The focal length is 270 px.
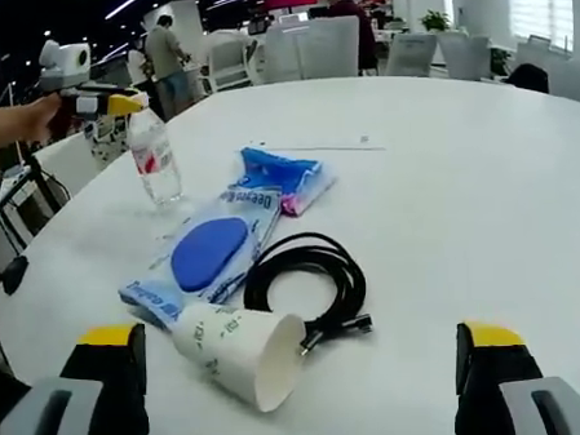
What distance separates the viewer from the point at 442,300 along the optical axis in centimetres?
21.6

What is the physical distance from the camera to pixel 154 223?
39.9 cm

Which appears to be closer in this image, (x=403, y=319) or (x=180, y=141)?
(x=403, y=319)

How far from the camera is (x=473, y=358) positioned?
2.69 inches

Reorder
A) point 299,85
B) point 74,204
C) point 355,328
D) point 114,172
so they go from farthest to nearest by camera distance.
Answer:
point 299,85, point 114,172, point 74,204, point 355,328

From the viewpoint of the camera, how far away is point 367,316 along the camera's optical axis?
0.21 metres

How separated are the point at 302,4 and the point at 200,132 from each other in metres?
3.35

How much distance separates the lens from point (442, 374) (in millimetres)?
164

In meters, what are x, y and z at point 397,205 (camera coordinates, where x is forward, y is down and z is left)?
(0.327, -0.014, -0.135)

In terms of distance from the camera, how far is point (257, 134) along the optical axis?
59.2 centimetres

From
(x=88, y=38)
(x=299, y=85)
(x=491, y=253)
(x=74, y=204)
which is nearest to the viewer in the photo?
(x=491, y=253)

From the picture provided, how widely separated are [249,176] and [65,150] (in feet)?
6.88

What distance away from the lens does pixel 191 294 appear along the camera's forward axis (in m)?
0.27

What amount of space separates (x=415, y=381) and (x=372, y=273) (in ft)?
0.38

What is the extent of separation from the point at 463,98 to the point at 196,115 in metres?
0.85

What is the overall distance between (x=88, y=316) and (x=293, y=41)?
1253mm

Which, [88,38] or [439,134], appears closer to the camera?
[439,134]

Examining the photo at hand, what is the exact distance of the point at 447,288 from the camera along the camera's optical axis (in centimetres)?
22.3

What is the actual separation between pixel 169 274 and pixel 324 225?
0.19 meters

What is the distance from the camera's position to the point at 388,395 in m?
0.17

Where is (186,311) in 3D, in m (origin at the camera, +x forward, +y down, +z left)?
(0.198, 0.075, 0.082)

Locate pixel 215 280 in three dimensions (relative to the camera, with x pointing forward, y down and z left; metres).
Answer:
(0.278, 0.067, 0.079)

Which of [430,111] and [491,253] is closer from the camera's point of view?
[491,253]
